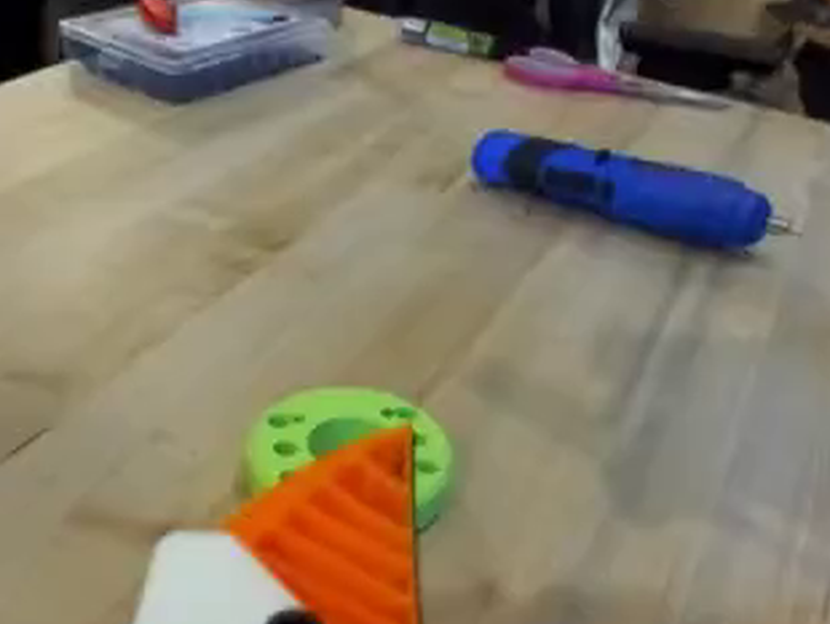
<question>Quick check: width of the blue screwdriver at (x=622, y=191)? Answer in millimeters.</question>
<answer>44 mm</answer>
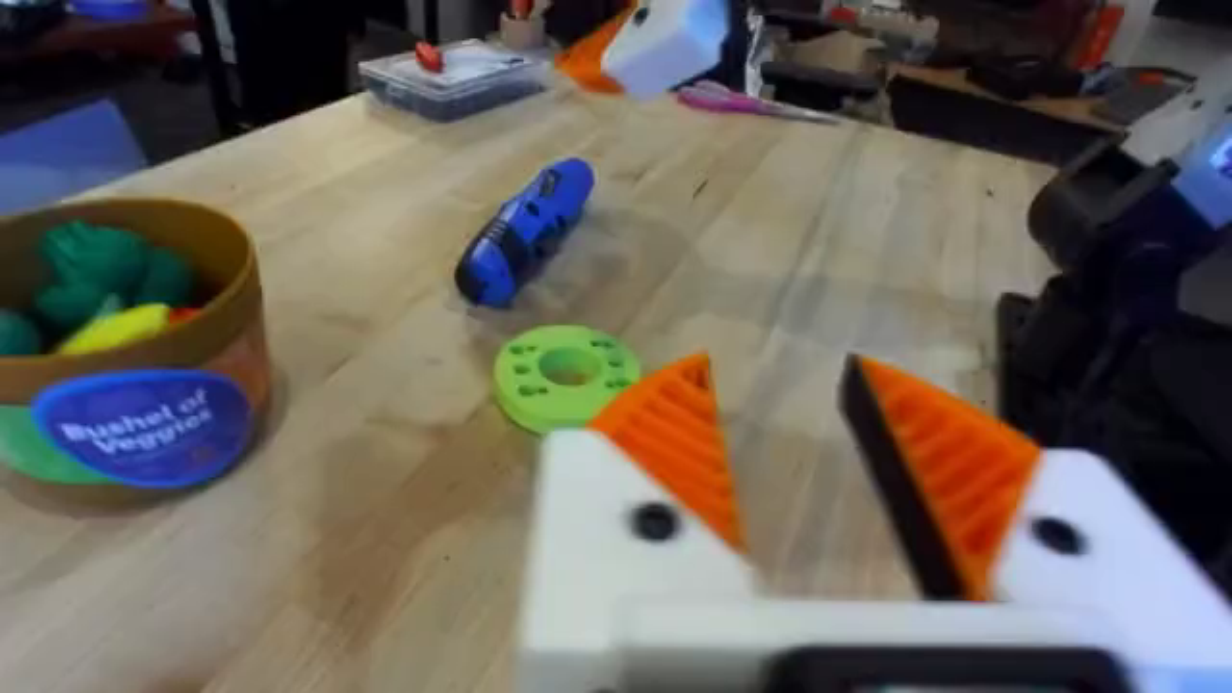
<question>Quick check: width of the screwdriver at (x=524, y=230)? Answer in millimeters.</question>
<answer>51 mm</answer>
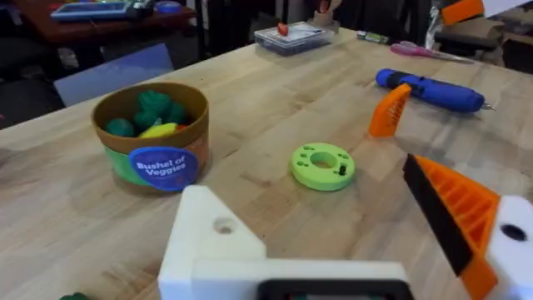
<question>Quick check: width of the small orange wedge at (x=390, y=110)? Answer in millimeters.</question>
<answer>42 mm</answer>
